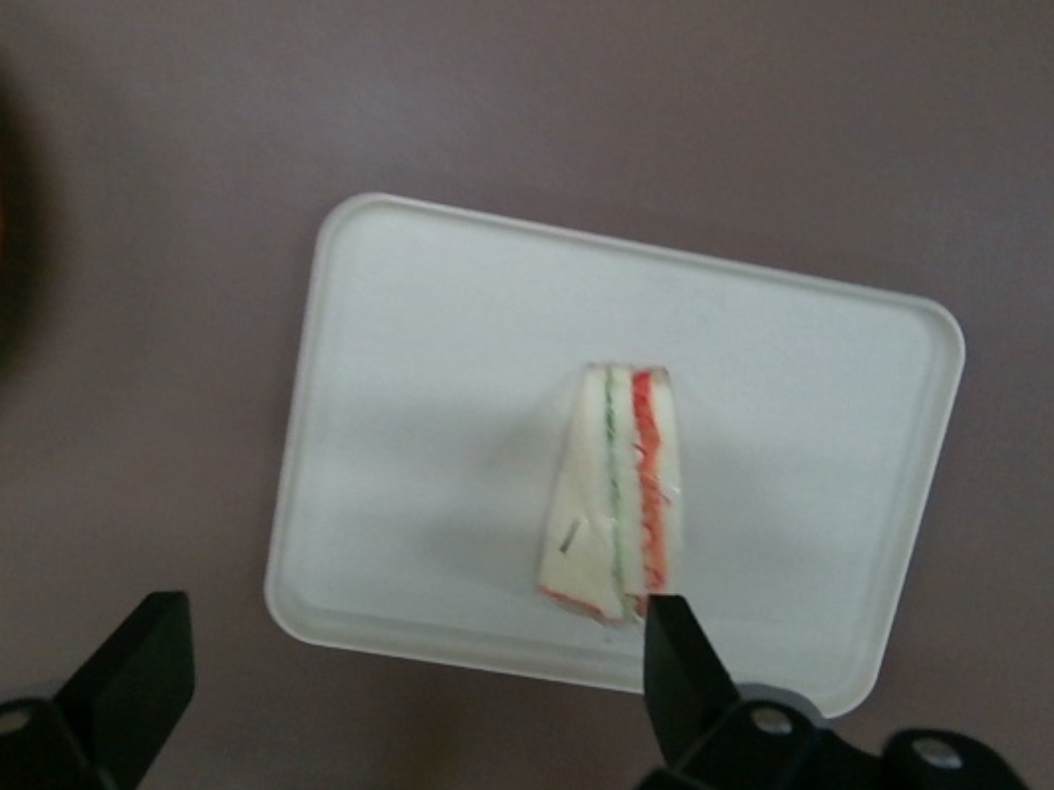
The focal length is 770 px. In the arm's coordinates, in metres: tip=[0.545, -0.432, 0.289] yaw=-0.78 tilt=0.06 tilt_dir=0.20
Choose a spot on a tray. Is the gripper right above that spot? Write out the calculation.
Tray: pixel (457, 322)
Going straight down, the gripper lands at: (441, 392)
Error right in the image ≈ 0.010 m
Error up in the image ≈ 0.041 m
Image right, in the arm's axes = (cos(yaw), sin(yaw)) = (cos(-0.78), sin(-0.78)) = (0.711, -0.703)
Image up, in the arm's axes = (-sin(yaw), cos(yaw)) = (0.703, 0.711)
Move = error right · image right + error up · image up = 0.010 · (0.711, -0.703) + 0.041 · (0.703, 0.711) = (0.036, 0.022) m
New position = tip + move = (0.545, -0.432) + (0.036, 0.022) = (0.581, -0.410) m
Length of the move = √(0.036² + 0.022²) = 0.042 m
Lined up (within 0.02 m)? 0.042 ≥ 0.02, so no
